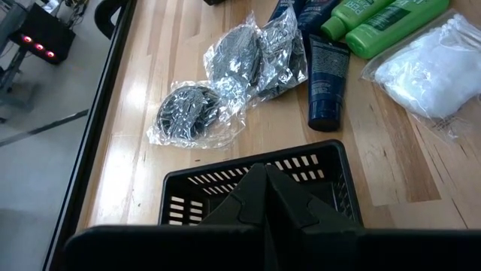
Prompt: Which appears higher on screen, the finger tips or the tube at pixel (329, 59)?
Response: the tube at pixel (329, 59)

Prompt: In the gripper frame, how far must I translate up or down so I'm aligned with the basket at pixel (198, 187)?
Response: down by 2.7 inches

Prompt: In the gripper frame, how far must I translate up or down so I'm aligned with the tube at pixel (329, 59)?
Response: up by 1.8 inches

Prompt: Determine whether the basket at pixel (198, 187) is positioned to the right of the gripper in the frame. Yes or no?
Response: no

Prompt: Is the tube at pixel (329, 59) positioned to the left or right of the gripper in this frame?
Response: right

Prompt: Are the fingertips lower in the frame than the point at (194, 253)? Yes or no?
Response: no

